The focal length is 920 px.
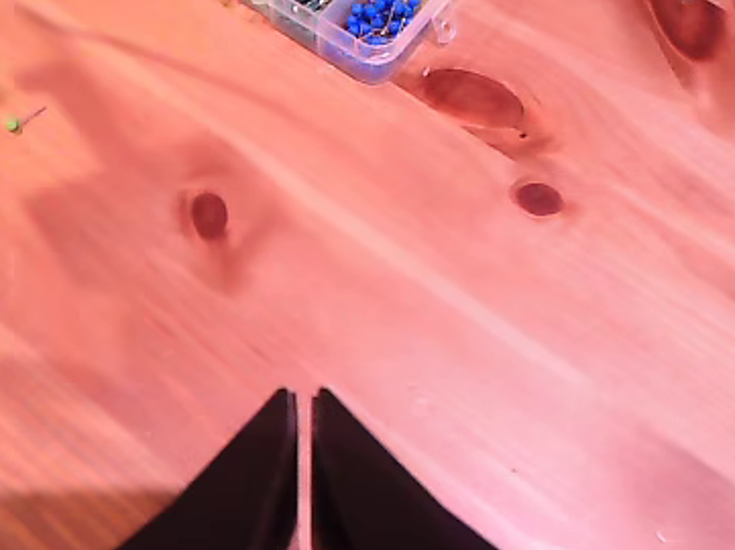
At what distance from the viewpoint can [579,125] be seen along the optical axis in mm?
300

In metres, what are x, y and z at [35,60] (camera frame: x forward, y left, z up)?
(0.298, 0.111, 0.072)

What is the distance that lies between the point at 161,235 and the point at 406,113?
0.09 metres

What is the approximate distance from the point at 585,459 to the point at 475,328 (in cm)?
4.5

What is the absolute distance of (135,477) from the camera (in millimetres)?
249

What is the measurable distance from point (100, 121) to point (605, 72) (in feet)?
0.54

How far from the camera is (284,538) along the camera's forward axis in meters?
0.11

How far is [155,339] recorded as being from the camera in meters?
0.26

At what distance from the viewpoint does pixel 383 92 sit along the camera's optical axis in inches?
11.82

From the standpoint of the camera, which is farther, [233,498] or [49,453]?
[49,453]

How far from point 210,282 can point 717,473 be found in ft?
0.49

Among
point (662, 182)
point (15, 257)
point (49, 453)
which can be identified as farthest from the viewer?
point (662, 182)

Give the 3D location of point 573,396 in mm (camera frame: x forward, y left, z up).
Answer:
(266, -57, -34)

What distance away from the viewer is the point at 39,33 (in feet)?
0.99

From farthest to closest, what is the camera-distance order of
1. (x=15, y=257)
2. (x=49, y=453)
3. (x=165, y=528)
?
(x=15, y=257)
(x=49, y=453)
(x=165, y=528)

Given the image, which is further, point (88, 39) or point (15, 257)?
point (88, 39)

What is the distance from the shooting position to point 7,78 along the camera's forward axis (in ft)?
0.97

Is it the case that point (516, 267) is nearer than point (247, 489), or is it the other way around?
point (247, 489)

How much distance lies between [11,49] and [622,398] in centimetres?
22.2

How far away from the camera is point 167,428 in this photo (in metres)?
0.26

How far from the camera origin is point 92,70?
0.30 meters

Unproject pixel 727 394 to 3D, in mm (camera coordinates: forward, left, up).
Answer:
(269, -99, -33)

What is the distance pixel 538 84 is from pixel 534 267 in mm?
65
